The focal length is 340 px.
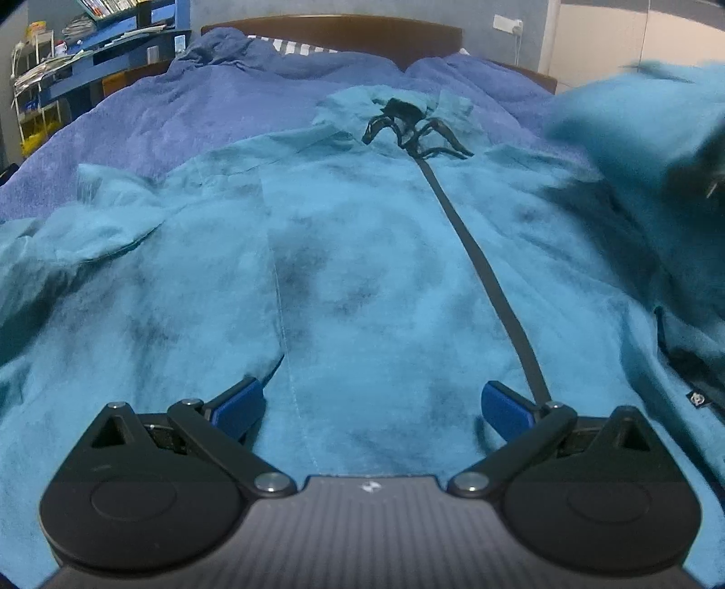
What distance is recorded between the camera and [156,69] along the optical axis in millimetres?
957

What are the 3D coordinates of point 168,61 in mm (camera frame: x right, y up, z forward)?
(-908, 1079, 1028)

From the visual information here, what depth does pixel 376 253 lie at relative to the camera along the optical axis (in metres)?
0.26

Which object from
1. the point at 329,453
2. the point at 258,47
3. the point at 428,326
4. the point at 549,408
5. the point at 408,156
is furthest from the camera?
the point at 258,47

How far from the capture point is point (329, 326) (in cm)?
20.7

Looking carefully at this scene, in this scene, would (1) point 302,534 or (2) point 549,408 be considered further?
(2) point 549,408

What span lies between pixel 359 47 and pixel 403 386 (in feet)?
6.34

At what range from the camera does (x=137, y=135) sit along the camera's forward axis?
1.852ft

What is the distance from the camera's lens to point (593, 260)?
10.84 inches

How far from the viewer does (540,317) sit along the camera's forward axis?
22.9 centimetres

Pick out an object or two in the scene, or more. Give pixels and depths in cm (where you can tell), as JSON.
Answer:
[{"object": "lifted sleeve", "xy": [635, 127]}, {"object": "zipper", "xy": [490, 281], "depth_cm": 25.2}, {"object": "wooden headboard", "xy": [335, 33], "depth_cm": 141.0}]

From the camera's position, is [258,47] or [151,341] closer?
[151,341]

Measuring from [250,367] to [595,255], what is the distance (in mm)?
317

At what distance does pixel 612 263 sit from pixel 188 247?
37.9cm

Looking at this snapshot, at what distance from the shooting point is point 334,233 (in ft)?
0.91

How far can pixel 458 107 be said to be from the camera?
53.7cm

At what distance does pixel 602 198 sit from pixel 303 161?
39.6 centimetres

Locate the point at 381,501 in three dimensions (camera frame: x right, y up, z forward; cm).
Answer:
(0.2, -3.8, 5.7)
